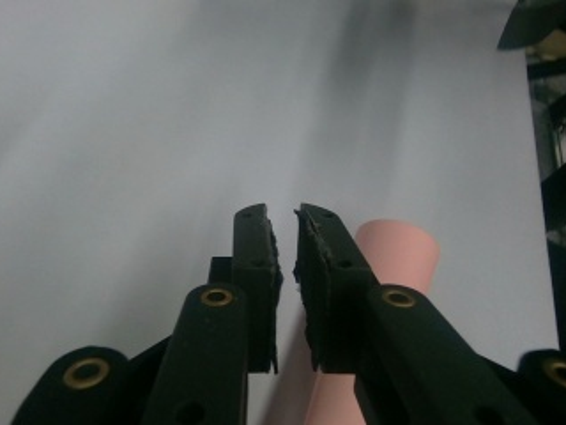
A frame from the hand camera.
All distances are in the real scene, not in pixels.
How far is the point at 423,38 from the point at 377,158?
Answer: About 0.102 m.
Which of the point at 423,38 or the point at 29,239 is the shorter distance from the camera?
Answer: The point at 29,239.
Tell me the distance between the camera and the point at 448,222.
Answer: About 0.187 m.
